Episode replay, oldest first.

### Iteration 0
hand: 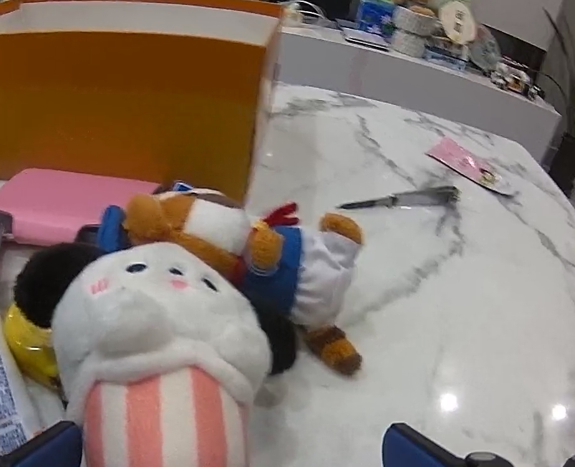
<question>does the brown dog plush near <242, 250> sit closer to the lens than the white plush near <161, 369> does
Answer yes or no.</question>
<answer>no</answer>
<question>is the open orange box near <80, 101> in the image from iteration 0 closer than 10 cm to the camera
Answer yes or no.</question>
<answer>no</answer>
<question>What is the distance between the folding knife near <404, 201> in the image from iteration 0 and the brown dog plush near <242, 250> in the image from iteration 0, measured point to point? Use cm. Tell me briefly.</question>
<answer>approx 20.7 cm</answer>

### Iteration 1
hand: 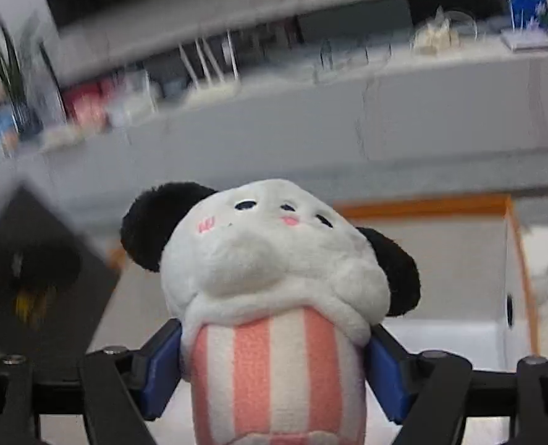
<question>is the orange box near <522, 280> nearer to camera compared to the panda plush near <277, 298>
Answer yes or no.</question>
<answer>no</answer>
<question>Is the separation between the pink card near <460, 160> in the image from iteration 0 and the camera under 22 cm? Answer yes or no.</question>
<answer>no</answer>
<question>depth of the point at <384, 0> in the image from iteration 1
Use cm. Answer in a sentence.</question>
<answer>Its depth is about 137.2 cm.</answer>

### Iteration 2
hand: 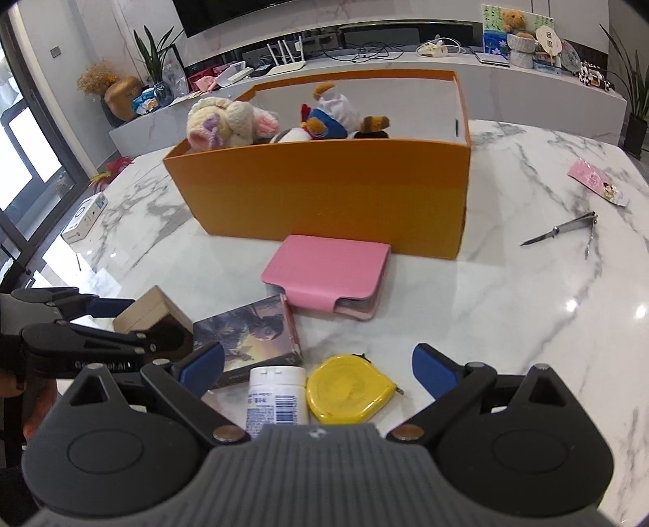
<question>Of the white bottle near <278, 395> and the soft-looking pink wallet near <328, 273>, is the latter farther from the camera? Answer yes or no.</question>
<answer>yes</answer>
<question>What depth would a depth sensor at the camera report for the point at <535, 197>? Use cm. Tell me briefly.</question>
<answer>About 28.5 cm.</answer>
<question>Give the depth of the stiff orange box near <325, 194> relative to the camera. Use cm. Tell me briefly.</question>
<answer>Roughly 24.8 cm from the viewpoint.</answer>
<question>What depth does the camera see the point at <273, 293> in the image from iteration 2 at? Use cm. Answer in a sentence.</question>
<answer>Its depth is about 27.1 cm.</answer>
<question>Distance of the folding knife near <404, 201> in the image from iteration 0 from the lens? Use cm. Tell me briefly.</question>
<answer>Somewhere near 37.3 cm.</answer>

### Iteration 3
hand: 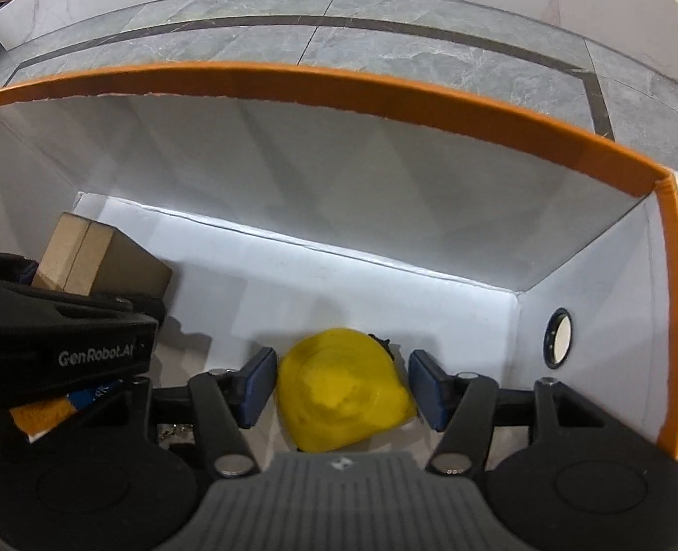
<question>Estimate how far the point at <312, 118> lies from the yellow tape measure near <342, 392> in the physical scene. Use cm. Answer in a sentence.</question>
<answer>I'd say 9.1 cm.</answer>
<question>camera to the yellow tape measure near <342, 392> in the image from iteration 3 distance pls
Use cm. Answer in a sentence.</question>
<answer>The camera is 12.8 cm from the yellow tape measure near <342, 392> in the image from iteration 3.</answer>
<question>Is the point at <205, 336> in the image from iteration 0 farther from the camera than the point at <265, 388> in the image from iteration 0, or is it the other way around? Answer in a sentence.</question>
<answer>It's the point at <265, 388> in the image from iteration 0.</answer>
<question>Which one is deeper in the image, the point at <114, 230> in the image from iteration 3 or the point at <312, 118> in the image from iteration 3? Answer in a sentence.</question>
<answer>The point at <114, 230> in the image from iteration 3 is deeper.</answer>
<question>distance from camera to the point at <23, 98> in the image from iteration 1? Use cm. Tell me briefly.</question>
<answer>177.4 cm or so.</answer>
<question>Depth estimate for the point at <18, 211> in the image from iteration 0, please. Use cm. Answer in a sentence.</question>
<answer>The point at <18, 211> in the image from iteration 0 sits about 24.3 cm away.</answer>
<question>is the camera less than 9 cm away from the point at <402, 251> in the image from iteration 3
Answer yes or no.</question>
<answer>no</answer>
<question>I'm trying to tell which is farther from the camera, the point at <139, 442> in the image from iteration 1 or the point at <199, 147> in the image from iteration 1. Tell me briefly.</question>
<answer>Farther: the point at <199, 147> in the image from iteration 1</answer>
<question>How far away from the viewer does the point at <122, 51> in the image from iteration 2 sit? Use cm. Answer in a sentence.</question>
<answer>It's roughly 144.7 cm from the lens.</answer>
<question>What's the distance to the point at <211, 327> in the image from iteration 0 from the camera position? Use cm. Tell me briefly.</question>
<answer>Estimated at 14.5 cm.</answer>
